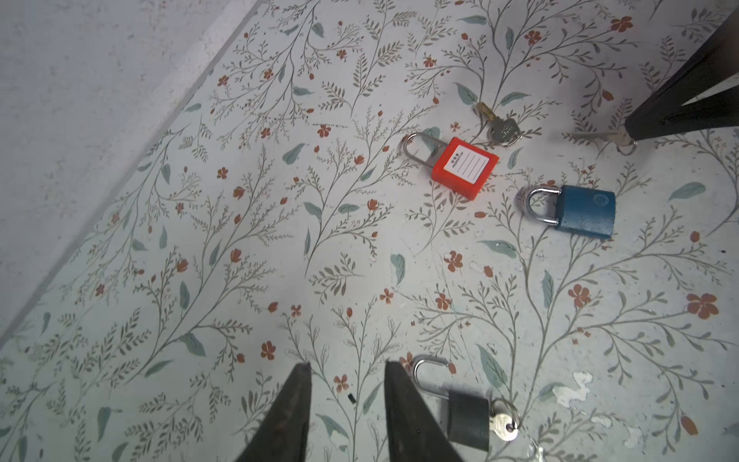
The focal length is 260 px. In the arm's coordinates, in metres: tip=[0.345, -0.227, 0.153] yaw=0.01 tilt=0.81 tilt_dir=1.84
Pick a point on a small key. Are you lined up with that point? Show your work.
Small key: at (504, 132)
Going straight down, the gripper lands at: (388, 340)
Gap right in the picture ≈ 0.124 m
Gap up in the picture ≈ 0.179 m
Picture right, in the arm's axes = (cos(yaw), sin(yaw)) = (cos(0.01), sin(0.01)) = (1.000, 0.010)
Picture up, in the arm's axes = (-sin(yaw), cos(yaw)) = (-0.010, 1.000)
Move = gap right * picture right + gap up * picture up = 0.124 * (1.000, 0.010) + 0.179 * (-0.010, 1.000) = (0.122, 0.180) m
Target = tip + move = (0.345, -0.227) + (0.122, 0.180) = (0.467, -0.047) m
Distance to move = sqrt(0.122^2 + 0.180^2) = 0.217 m
Lined up (within 0.02 m)? 0.217 >= 0.02, so no
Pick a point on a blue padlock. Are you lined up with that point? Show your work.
Blue padlock: at (586, 207)
Going straight down, the gripper lands at: (388, 340)
Gap right in the picture ≈ 0.167 m
Gap up in the picture ≈ 0.096 m
Picture right, in the arm's axes = (cos(yaw), sin(yaw)) = (cos(0.01), sin(0.01)) = (1.000, 0.010)
Picture up, in the arm's axes = (-sin(yaw), cos(yaw)) = (-0.010, 1.000)
Move = gap right * picture right + gap up * picture up = 0.167 * (1.000, 0.010) + 0.096 * (-0.010, 1.000) = (0.166, 0.098) m
Target = tip + move = (0.345, -0.227) + (0.166, 0.098) = (0.511, -0.129) m
Distance to move = sqrt(0.166^2 + 0.098^2) = 0.193 m
Lined up (within 0.02 m)? 0.193 >= 0.02, so no
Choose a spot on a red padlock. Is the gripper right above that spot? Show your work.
Red padlock: at (463, 167)
Going straight down, the gripper lands at: (388, 340)
Gap right in the picture ≈ 0.078 m
Gap up in the picture ≈ 0.141 m
Picture right, in the arm's axes = (cos(yaw), sin(yaw)) = (cos(0.01), sin(0.01)) = (1.000, 0.010)
Picture up, in the arm's axes = (-sin(yaw), cos(yaw)) = (-0.010, 1.000)
Move = gap right * picture right + gap up * picture up = 0.078 * (1.000, 0.010) + 0.141 * (-0.010, 1.000) = (0.077, 0.142) m
Target = tip + move = (0.345, -0.227) + (0.077, 0.142) = (0.422, -0.085) m
Distance to move = sqrt(0.077^2 + 0.142^2) = 0.162 m
Lined up (within 0.02 m)? 0.162 >= 0.02, so no
